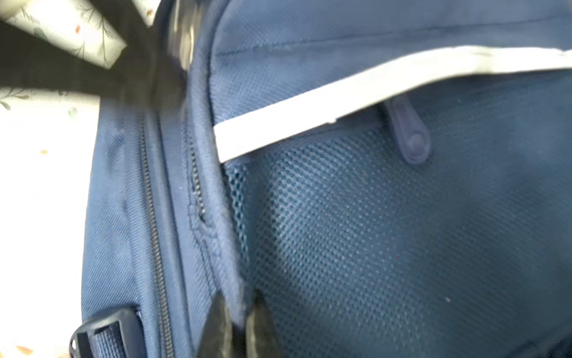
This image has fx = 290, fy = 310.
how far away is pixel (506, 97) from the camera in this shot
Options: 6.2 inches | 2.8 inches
6.2 inches
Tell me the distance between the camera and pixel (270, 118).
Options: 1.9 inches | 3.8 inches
3.8 inches
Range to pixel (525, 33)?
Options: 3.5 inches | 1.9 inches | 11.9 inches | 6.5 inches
6.5 inches
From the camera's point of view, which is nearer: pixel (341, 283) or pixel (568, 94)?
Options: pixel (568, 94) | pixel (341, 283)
pixel (341, 283)
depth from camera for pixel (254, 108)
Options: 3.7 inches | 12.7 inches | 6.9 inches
3.7 inches
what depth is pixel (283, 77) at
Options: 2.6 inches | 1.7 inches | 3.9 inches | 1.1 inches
3.9 inches
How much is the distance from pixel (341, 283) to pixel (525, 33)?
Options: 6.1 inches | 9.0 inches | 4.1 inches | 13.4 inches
6.1 inches
